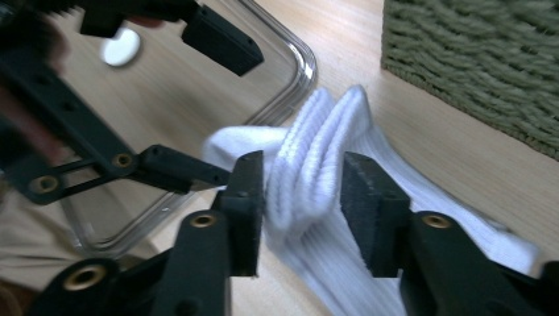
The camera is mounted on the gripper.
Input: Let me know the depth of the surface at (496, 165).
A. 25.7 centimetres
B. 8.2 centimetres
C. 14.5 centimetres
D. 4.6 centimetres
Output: C
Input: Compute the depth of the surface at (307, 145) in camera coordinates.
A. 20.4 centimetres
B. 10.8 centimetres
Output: B
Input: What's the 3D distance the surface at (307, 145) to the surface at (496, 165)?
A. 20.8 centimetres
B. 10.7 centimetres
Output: B
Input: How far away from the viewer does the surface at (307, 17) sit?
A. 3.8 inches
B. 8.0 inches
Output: B
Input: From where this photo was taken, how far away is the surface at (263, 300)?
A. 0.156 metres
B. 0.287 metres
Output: A
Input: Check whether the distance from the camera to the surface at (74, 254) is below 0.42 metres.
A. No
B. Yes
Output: B
